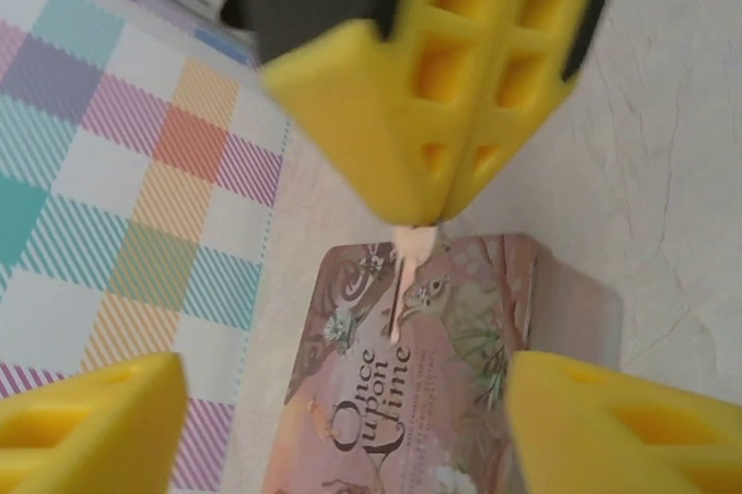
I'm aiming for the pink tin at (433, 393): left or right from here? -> right
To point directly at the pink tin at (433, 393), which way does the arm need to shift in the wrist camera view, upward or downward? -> down
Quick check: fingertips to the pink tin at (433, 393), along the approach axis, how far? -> 0.104 m
